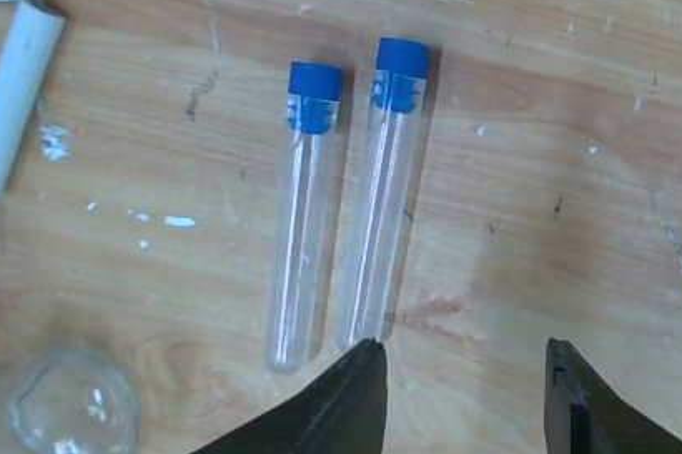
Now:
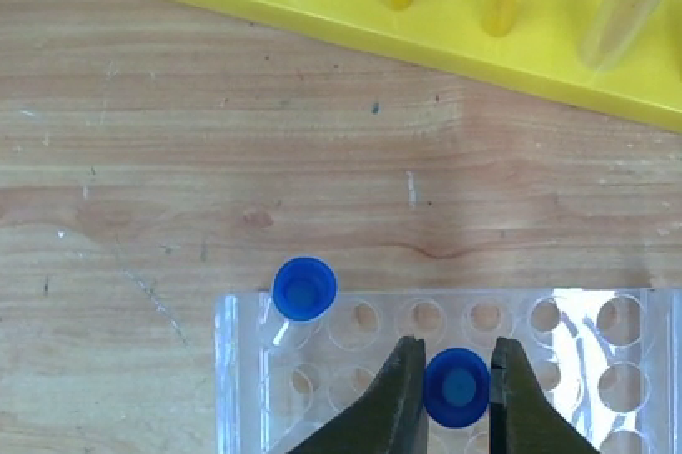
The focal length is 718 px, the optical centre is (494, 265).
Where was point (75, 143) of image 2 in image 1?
[642, 39]
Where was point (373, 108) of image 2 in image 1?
out of view
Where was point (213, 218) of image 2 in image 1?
out of view
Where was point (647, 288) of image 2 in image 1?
out of view
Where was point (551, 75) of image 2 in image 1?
out of view
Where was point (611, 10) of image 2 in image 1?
out of view
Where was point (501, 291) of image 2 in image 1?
out of view
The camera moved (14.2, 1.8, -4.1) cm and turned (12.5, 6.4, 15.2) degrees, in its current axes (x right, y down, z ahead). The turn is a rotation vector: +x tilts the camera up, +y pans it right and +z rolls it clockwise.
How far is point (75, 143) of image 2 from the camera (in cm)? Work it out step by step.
Match in image 1: (642, 39)
Lens distortion: small
Corrected for the turn = (642, 39) rotated by (-12.5, -6.4, -15.2) degrees = (515, 184)
Shift in x = 515 - 75 = 440 px
Pixels from centre = 515 - 494 = 21 px
Depth = (focal length * move right - pixels from centre * move ahead) / shift = (718 * 14.2 - 21 * (-4.1)) / 440 = (10195.6 - (-86.1)) / 440 = 10281.7 / 440 = 23.4 cm
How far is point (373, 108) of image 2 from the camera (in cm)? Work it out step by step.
Match in image 1: out of view, so can't triangulate
Estimated depth: about 23.4 cm
